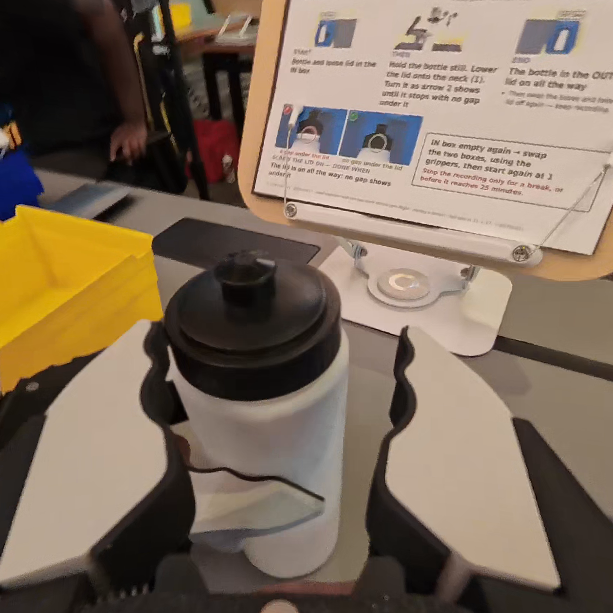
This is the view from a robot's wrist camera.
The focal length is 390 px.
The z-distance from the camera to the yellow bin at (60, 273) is 50.1 centimeters.
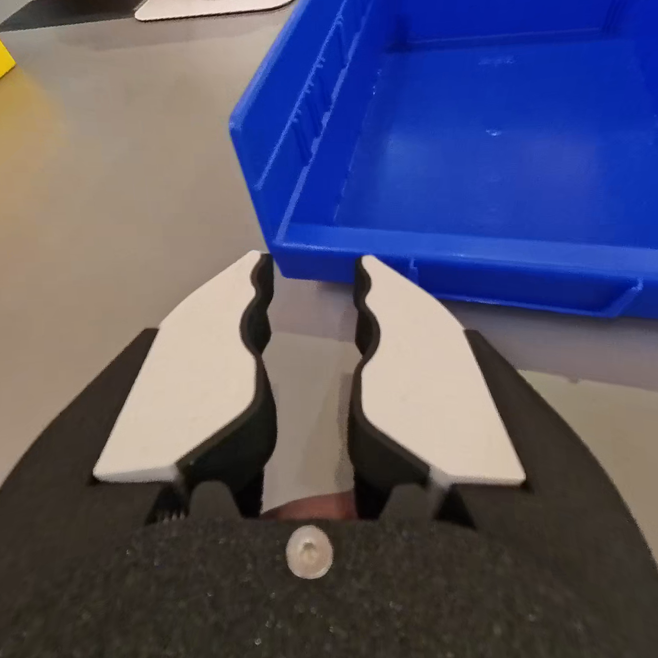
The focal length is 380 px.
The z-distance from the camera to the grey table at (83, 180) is 29.5 centimeters.
